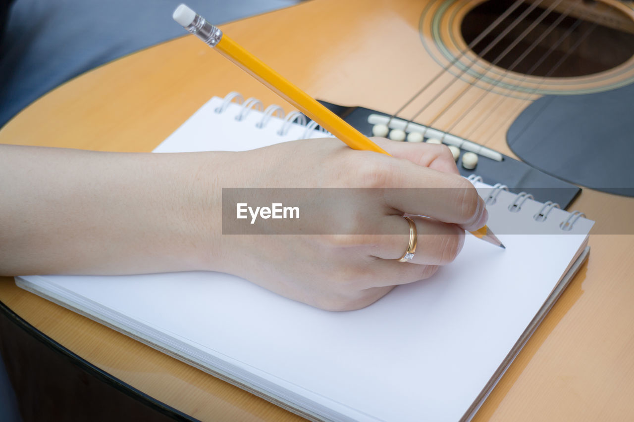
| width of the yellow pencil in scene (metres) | 0.006 |
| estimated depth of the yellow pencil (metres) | 0.349 |
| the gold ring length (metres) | 0.019 |
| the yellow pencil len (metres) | 0.173 |
